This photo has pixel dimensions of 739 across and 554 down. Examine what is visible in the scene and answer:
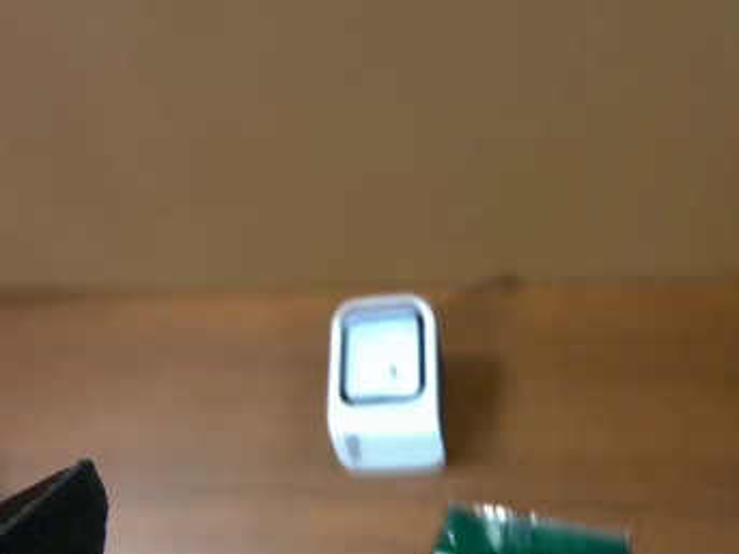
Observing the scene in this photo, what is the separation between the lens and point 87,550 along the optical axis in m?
0.097

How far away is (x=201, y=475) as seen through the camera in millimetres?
641

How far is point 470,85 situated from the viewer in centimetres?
54.7

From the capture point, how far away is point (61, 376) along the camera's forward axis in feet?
2.555

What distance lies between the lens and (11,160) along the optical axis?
70.5 cm

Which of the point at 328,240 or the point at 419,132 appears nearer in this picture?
the point at 419,132

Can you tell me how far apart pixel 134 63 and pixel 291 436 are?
34.8 centimetres

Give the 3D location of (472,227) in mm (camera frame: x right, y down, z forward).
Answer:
(100, -47, 657)

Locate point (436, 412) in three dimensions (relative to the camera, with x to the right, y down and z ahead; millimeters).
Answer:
(54, 106, 550)

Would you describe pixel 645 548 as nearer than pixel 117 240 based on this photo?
Yes

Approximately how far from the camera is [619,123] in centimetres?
54.4

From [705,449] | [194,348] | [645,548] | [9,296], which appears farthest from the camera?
[9,296]

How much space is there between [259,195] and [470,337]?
244 millimetres

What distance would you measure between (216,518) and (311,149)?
324 millimetres

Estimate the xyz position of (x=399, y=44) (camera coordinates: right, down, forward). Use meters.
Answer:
(0.024, -0.179, 0.531)

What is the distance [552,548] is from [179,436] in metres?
0.357

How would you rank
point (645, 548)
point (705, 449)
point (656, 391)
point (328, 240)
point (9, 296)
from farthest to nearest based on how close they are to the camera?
point (9, 296), point (328, 240), point (656, 391), point (705, 449), point (645, 548)

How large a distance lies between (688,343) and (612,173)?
16.9cm

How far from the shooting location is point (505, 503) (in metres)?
0.546

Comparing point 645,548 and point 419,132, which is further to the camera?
point 419,132

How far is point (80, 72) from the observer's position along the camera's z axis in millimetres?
610

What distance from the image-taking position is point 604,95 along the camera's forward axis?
1.736ft

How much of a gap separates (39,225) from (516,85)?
525mm
